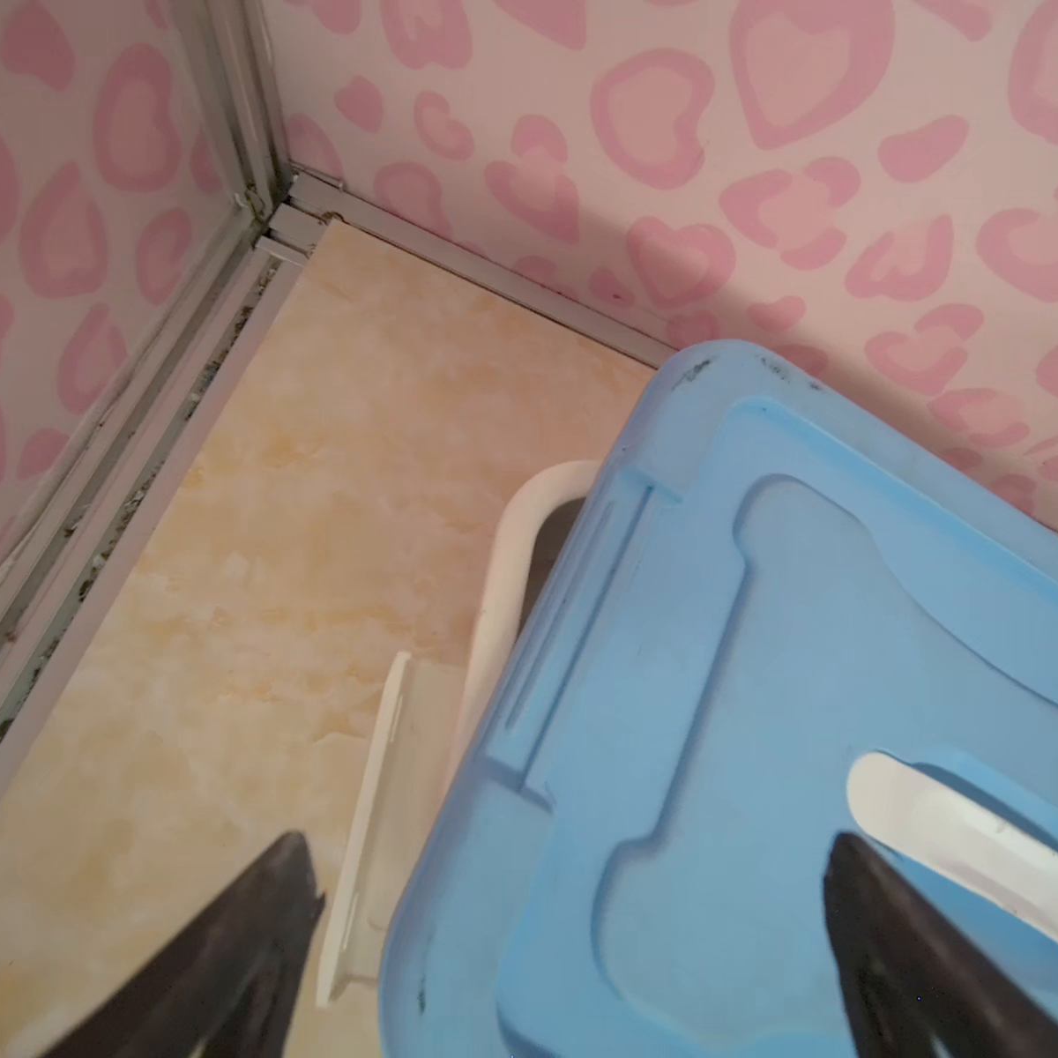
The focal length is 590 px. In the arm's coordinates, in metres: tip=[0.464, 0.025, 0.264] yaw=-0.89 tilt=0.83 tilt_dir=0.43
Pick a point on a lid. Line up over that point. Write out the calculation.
Lid: at (884, 733)
Going straight down, the gripper lands at: (488, 816)
Gap right in the picture ≈ 0.134 m
Gap up in the picture ≈ 0.020 m
Picture right, in the arm's axes = (cos(yaw), sin(yaw)) = (cos(-0.89), sin(-0.89)) = (0.629, -0.777)
Picture up, in the arm's axes = (-sin(yaw), cos(yaw)) = (0.777, 0.629)
Move = gap right × picture right + gap up × picture up = 0.134 × (0.629, -0.777) + 0.020 × (0.777, 0.629) = (0.100, -0.092) m
Goal = tip + move = (0.464, 0.025) + (0.100, -0.092) = (0.564, -0.067) m
Length of the move = √(0.100² + (-0.092)²) = 0.136 m
Lined up before moving (within 0.02 m)? 0.136 ≥ 0.02, so no
